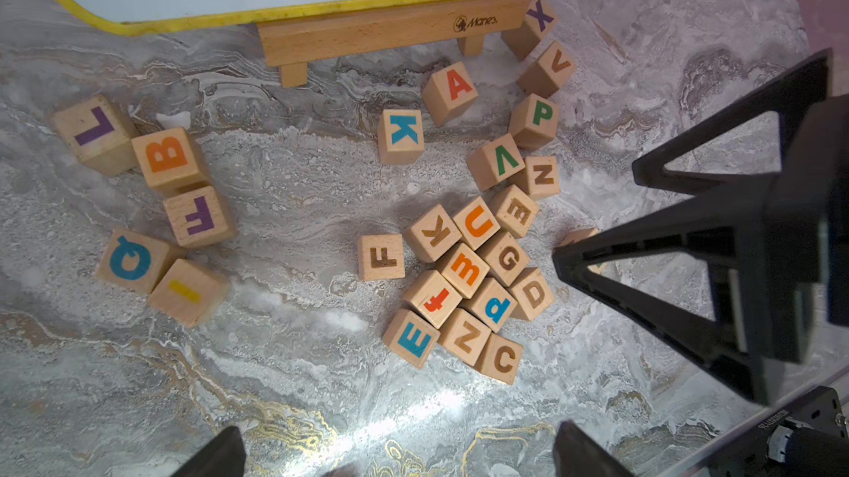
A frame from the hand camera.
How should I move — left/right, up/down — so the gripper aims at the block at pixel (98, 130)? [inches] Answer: 7.0 to the left, 2.7 up
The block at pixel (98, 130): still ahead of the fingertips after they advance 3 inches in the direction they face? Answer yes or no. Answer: yes
